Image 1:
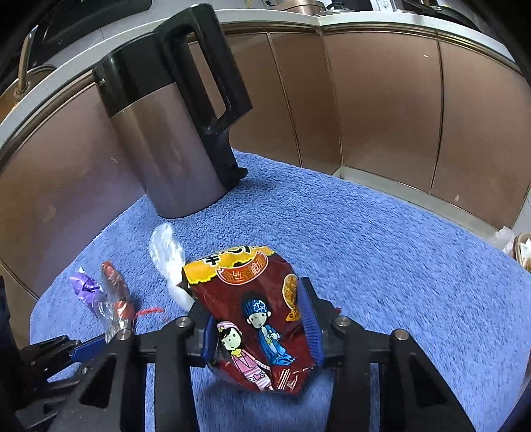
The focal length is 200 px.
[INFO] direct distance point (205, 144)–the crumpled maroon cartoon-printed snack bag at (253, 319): 0.200m
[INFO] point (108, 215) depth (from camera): 0.333m
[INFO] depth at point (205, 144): 0.220m
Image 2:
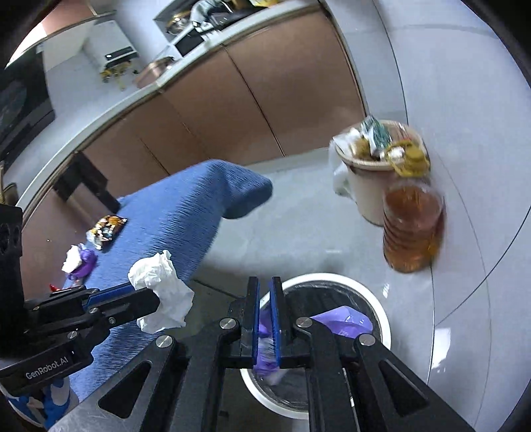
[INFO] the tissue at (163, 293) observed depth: 0.126m
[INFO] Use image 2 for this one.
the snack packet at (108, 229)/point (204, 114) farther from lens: point (204, 114)
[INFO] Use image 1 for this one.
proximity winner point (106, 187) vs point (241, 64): point (106, 187)
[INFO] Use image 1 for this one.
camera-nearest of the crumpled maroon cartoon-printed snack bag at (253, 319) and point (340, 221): the crumpled maroon cartoon-printed snack bag at (253, 319)
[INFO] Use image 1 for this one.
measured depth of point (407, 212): 0.160m
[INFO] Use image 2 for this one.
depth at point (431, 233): 0.347m
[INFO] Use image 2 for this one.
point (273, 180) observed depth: 1.071m
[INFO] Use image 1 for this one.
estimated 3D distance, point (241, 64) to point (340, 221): 0.473m
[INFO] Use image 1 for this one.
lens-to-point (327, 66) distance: 0.569m
